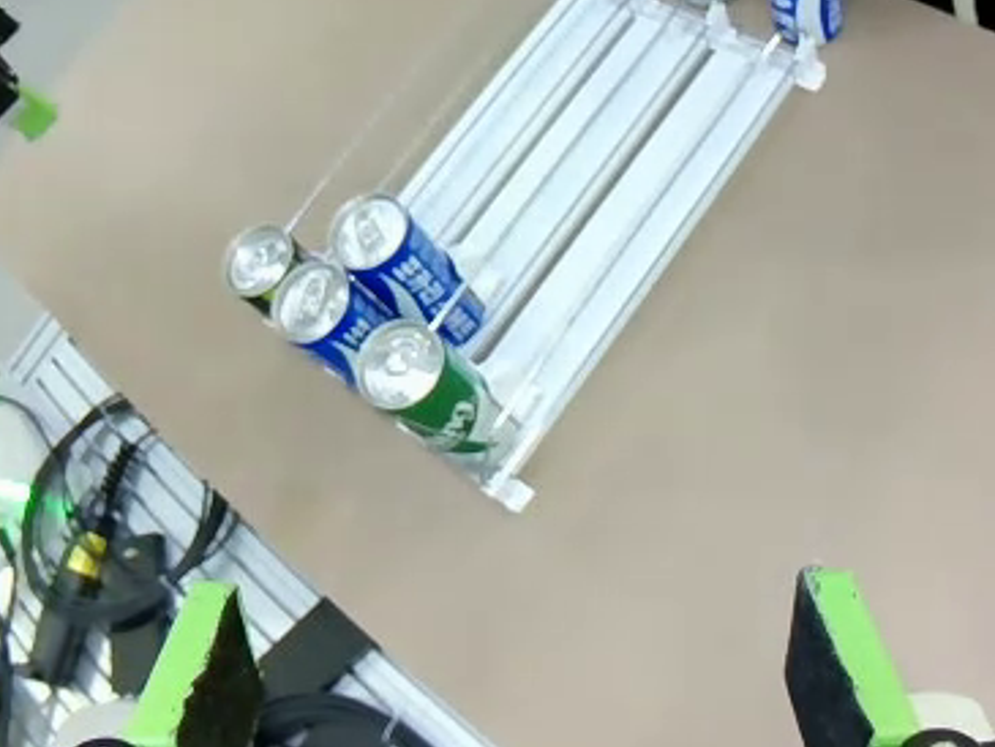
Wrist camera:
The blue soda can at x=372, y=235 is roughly 0.048 m across.
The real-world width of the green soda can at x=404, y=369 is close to 0.050 m.
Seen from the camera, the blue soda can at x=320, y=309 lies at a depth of 0.564 m.
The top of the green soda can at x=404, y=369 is 0.146 m above the table.
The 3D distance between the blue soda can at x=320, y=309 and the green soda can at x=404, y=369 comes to 0.072 m.
